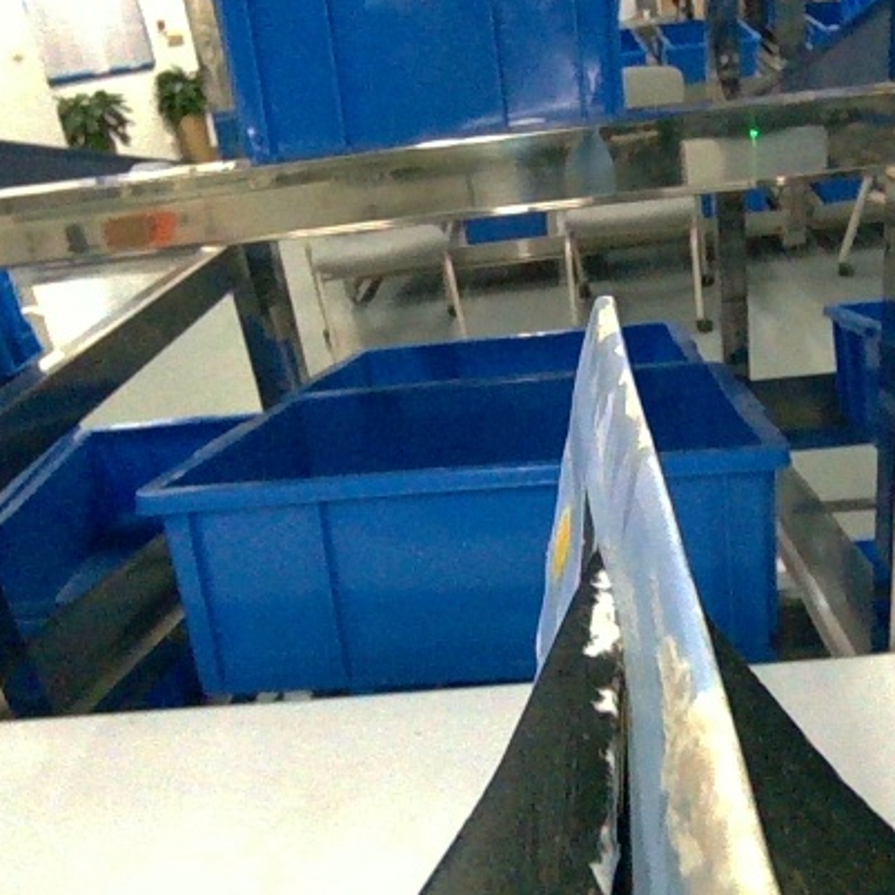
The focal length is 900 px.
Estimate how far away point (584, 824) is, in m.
0.063
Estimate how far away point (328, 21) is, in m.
0.736
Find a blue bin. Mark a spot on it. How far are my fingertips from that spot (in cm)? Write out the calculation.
Where the fingertips would meet: at (617, 586), depth ~ 10.0 cm
Blue bin: at (466, 30), depth ~ 72.9 cm
Ahead = object depth - fingertip depth = 72.9 - 10.0 = 62.9 cm
Right of the fingertips ~ -6.8 cm
Down from the fingertips ~ -31.0 cm
Distance = sqrt(ahead**2 + right**2 + down**2) = sqrt(62.9**2 + (-6.8)**2 + (-31.0)**2) = 70.5 cm
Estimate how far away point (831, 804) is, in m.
0.065
